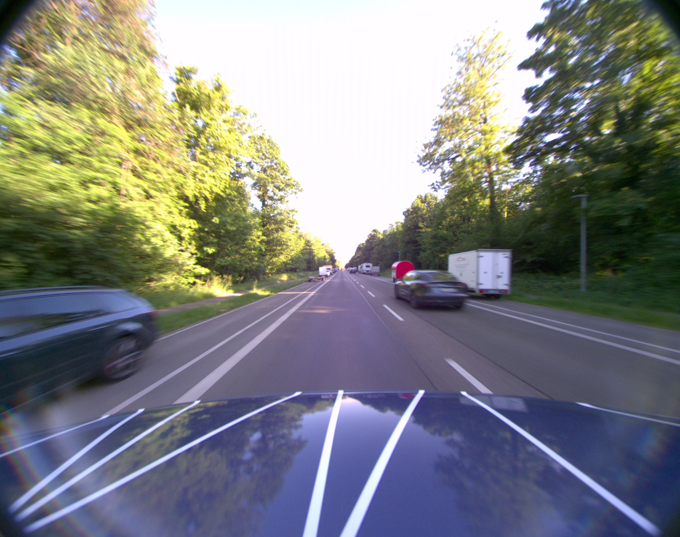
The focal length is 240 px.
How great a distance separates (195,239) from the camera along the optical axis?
18.4m

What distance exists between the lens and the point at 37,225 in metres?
7.35

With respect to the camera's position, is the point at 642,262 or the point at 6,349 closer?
the point at 6,349

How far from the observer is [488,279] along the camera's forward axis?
36.5 feet

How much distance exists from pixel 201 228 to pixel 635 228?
28170 millimetres

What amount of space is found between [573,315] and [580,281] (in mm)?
7898

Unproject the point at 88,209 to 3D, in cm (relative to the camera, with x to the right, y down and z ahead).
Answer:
(-945, -230, 890)

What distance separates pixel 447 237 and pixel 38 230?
39151 mm

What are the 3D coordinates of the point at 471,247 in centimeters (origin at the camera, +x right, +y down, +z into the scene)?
(1168, -209, 2148)

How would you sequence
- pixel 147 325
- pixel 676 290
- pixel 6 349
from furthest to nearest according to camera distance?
1. pixel 676 290
2. pixel 147 325
3. pixel 6 349

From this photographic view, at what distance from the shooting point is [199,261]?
20.5 m

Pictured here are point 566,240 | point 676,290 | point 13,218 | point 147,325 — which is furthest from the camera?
point 566,240

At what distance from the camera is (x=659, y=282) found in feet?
31.2

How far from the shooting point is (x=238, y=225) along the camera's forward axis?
24145mm

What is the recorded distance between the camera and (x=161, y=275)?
545 inches

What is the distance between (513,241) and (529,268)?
4465 mm

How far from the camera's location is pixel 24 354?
8.44 feet

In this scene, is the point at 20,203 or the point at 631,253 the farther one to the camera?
the point at 631,253

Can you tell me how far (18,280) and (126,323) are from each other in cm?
648

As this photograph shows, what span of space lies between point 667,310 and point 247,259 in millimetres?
31010

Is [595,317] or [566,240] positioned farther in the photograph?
[566,240]

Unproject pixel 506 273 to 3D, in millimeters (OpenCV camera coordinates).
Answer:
(7693, 94, 11102)

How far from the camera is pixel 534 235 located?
767 inches
